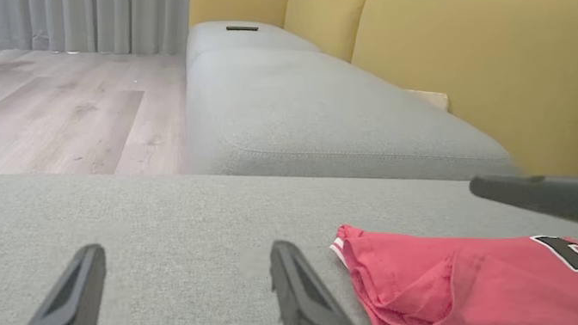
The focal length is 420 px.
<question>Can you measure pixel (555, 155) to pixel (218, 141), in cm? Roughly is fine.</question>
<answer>It's about 58 cm.</answer>
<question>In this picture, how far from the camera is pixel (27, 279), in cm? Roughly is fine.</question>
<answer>The depth is 27 cm.</answer>
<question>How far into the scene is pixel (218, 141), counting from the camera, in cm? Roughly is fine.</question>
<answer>Estimated at 77 cm.</answer>
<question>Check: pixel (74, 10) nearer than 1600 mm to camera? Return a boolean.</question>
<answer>false</answer>
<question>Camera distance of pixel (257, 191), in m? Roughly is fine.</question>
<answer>Somewhere near 0.47 m.</answer>
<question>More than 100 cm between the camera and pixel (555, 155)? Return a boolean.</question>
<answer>false</answer>
